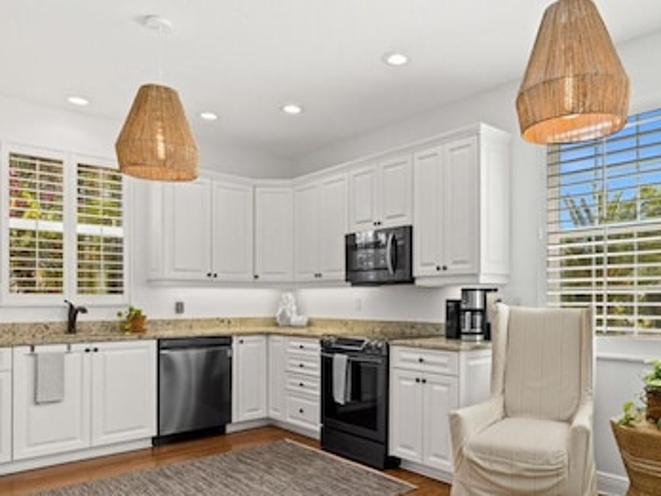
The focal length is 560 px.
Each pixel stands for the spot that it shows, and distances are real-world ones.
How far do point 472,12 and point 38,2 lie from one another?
2.28 m

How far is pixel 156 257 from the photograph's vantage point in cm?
522

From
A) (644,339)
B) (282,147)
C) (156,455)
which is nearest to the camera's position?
(644,339)

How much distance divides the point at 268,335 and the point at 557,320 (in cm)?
294

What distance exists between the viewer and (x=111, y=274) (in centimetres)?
509

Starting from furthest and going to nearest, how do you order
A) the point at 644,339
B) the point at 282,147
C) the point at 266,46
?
the point at 282,147 > the point at 266,46 > the point at 644,339

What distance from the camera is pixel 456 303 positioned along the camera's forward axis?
13.3ft

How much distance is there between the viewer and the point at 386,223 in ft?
14.8

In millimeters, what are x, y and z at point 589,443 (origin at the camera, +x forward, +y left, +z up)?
(2444, -1249, -941)

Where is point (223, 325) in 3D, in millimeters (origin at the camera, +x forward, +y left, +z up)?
(5736, 1036, -803)

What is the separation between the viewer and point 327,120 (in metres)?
5.11

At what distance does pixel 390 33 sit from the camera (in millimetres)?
3434

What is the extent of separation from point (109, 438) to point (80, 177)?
213 centimetres

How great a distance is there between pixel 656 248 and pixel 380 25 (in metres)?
2.05

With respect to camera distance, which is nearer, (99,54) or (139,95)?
(139,95)

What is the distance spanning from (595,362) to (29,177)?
14.5ft

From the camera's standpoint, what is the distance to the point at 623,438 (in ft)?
7.92

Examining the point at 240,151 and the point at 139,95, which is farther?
the point at 240,151

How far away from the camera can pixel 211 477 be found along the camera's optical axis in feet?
12.3

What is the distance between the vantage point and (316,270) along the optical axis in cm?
529

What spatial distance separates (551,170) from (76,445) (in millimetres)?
3975

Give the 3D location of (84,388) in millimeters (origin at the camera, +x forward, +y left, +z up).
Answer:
(4409, 1809, -1079)

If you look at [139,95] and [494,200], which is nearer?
[139,95]
